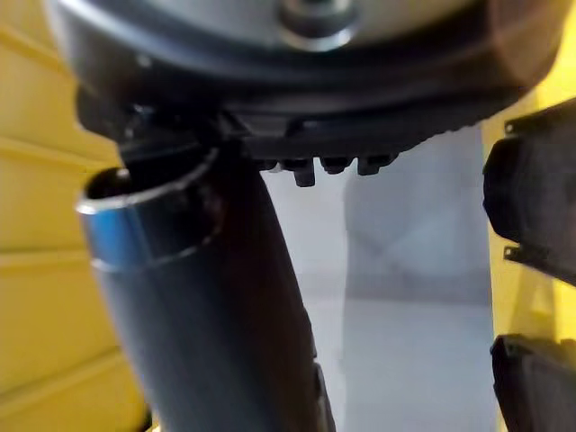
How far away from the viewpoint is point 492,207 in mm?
110

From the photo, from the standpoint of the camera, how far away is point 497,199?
0.107 metres

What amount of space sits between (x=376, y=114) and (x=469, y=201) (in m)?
0.116

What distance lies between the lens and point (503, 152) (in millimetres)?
101

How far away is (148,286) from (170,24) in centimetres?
4.0

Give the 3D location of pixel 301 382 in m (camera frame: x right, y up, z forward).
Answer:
(0.002, -0.036, 0.061)

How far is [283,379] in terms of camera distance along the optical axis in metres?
0.057

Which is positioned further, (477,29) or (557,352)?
(557,352)

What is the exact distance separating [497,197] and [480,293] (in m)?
0.055

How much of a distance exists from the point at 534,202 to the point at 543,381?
6.1 centimetres

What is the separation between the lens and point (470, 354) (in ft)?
0.451

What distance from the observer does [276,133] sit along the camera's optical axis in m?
0.057

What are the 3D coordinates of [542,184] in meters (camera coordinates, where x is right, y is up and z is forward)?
(0.079, 0.012, 0.086)

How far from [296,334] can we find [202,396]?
2.1cm

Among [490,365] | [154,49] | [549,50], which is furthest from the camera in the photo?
[490,365]

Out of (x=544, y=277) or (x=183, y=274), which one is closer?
(x=183, y=274)

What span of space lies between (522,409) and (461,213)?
85mm

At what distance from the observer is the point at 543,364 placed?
92mm

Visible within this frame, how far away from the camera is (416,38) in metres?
0.042

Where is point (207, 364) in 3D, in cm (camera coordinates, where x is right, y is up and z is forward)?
(-1.5, -2.5, 4.8)

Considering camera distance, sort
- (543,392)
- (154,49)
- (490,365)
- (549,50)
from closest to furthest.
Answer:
(154,49) → (549,50) → (543,392) → (490,365)

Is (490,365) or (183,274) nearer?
(183,274)

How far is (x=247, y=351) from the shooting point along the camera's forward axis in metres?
0.050
